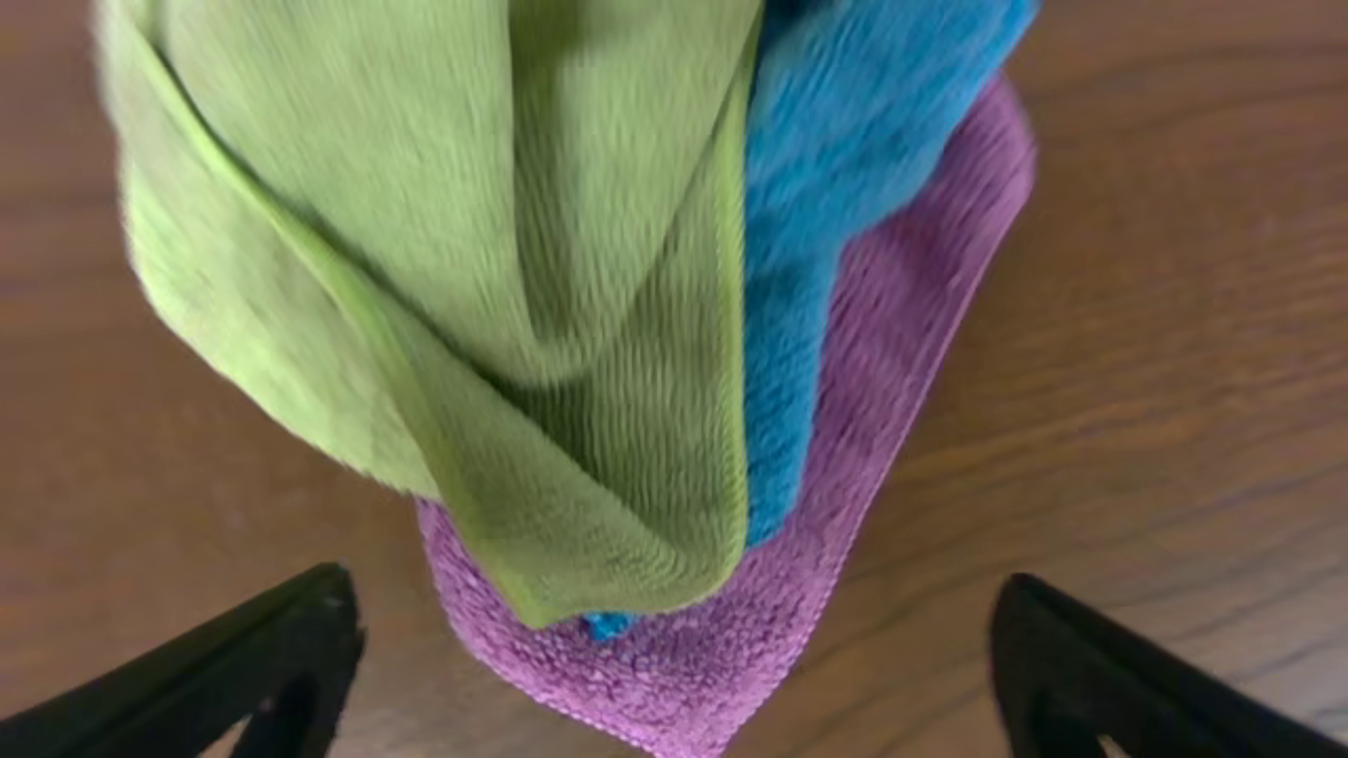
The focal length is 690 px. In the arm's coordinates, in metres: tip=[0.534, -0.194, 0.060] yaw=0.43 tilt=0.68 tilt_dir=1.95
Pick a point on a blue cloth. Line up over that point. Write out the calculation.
Blue cloth: pixel (877, 66)
Going straight down, the gripper lands at: (661, 609)
Error right in the image ≈ 0.039 m
Error up in the image ≈ 0.098 m
Image right, in the arm's axes = (cos(yaw), sin(yaw)) = (cos(0.43), sin(0.43)) = (0.909, 0.417)
Image up, in the arm's axes = (-sin(yaw), cos(yaw)) = (-0.417, 0.909)
Move = error right × image right + error up × image up = 0.039 × (0.909, 0.417) + 0.098 × (-0.417, 0.909) = (-0.005, 0.105) m
Target = tip + move = (0.534, -0.194) + (-0.005, 0.105) = (0.529, -0.089) m
Length of the move = √((-0.005)² + 0.105²) = 0.105 m
Lined up already (within 0.02 m)? 0.105 ≥ 0.02, so no
